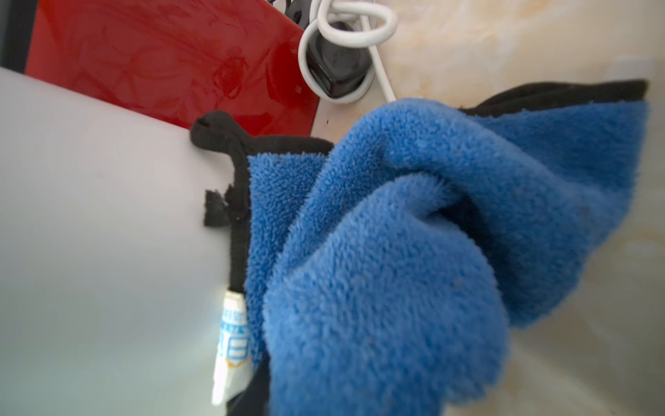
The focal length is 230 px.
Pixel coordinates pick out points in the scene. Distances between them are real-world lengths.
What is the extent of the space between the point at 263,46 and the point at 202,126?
145mm

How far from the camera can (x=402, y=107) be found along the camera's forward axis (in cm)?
7.0

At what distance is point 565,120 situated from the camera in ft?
0.234

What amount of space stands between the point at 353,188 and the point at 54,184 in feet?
0.266

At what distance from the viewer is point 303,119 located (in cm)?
22.5

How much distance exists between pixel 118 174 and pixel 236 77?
0.143 m

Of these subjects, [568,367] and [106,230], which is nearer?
[106,230]

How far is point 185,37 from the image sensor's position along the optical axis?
0.531 ft

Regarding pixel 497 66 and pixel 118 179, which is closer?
pixel 118 179

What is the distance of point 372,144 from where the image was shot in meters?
0.071

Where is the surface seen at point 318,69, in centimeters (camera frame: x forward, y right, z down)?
(18.1, -0.5, -9.4)

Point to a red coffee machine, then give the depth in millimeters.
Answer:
(172, 64), 161 millimeters

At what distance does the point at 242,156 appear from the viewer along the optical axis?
0.249 ft

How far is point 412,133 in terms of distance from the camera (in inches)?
2.65

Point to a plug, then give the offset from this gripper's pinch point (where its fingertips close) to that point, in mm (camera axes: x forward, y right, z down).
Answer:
(335, 71), offset (81, 7, -140)

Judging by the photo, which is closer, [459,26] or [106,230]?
[106,230]

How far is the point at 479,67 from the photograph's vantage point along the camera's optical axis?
12.9 centimetres

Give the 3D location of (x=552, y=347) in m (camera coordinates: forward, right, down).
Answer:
(0.097, 0.095, 0.058)

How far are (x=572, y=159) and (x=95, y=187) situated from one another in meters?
0.142
